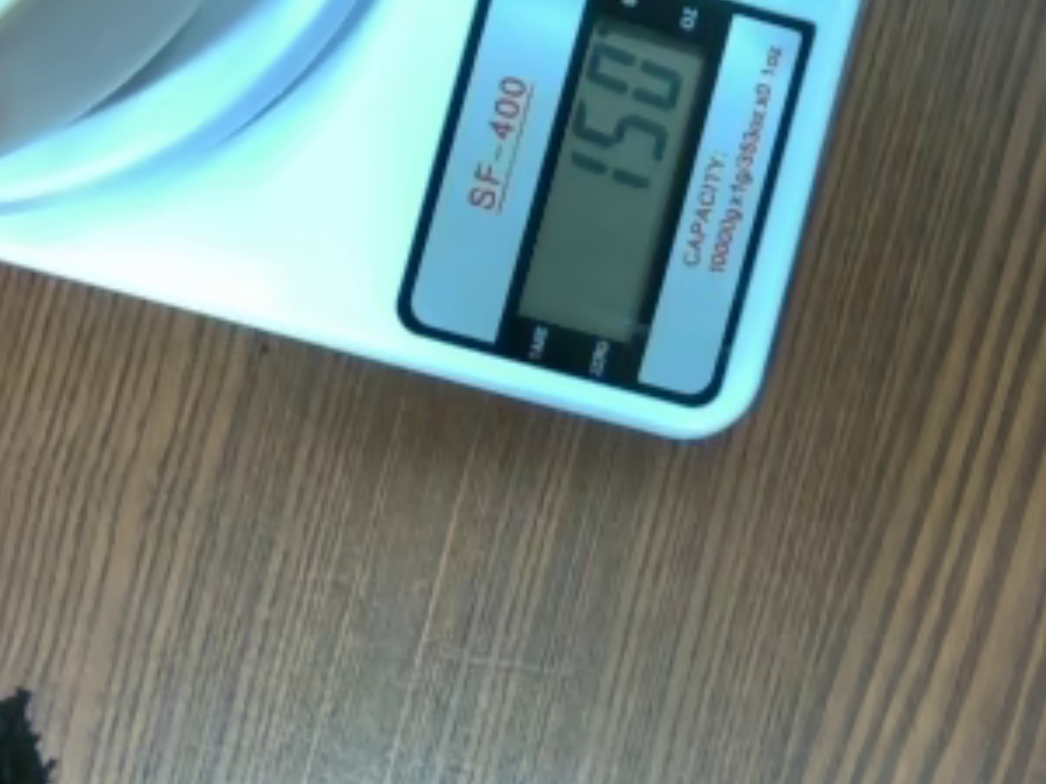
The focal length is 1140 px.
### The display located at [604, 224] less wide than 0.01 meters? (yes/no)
no

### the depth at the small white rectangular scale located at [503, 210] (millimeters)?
187

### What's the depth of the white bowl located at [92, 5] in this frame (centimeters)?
11.8

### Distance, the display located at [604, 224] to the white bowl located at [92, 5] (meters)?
0.090

